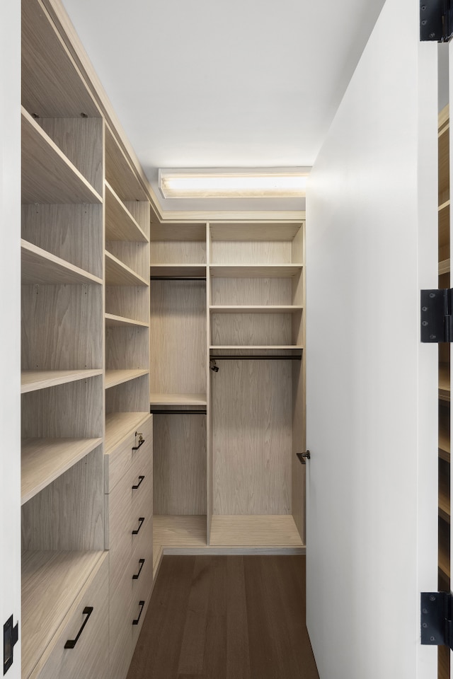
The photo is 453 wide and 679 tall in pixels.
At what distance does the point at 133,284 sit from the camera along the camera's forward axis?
2.63 metres

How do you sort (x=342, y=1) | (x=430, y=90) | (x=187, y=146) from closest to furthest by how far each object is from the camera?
(x=430, y=90)
(x=342, y=1)
(x=187, y=146)

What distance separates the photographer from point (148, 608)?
7.65ft

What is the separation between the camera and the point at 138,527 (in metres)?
2.14

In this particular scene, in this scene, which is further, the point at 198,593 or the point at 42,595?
the point at 198,593

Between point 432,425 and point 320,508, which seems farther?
point 320,508

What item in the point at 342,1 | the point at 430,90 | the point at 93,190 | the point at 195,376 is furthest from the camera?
the point at 195,376

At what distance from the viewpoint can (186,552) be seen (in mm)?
2891

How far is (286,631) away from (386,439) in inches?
67.6

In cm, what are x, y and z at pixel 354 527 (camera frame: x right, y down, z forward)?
(37, 54, 122)

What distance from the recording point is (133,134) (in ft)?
6.99

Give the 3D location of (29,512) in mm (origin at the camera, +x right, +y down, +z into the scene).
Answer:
(-770, 676, 1647)

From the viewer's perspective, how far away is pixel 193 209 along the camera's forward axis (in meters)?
2.90

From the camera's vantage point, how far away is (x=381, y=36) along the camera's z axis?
39.9 inches

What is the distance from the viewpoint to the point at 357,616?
1196 mm

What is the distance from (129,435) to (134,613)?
33.4 inches

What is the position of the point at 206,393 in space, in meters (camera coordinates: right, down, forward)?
(-0.15, 0.40, 3.15)

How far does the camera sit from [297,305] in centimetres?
296

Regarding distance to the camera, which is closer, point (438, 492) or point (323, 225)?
point (438, 492)

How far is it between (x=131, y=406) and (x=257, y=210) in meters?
1.54

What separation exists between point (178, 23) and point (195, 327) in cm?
219

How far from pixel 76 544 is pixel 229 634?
1032 millimetres

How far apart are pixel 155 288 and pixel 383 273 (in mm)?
2557
